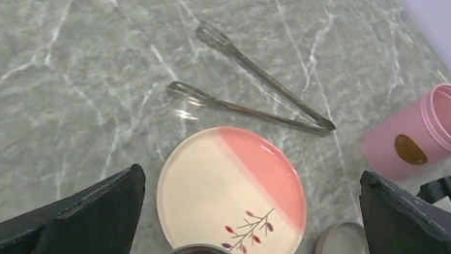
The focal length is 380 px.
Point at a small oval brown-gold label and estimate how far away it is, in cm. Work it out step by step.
Pixel: (405, 148)
Edges: (396, 138), (422, 164)
Size in pixels = sqrt((422 - 396)^2 + (164 - 138)^2) = 37 px
Real size: about 5.5 cm
Distance from the camera = focal length * real size / size in pixels = 380 * 5.5 / 37 = 56.5 cm
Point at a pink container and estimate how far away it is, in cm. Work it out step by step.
Pixel: (427, 136)
Edges: (408, 106), (436, 162)
Size in pixels = sqrt((436 - 408)^2 + (162 - 106)^2) = 63 px
Real size: about 9.4 cm
Distance from the camera = focal length * real size / size in pixels = 380 * 9.4 / 63 = 56.7 cm
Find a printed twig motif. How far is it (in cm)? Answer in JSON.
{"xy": [250, 231], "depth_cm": 49.8}
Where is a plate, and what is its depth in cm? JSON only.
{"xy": [230, 200], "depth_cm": 50.4}
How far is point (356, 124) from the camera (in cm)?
67.6
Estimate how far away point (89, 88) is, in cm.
49.5
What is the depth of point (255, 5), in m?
0.695
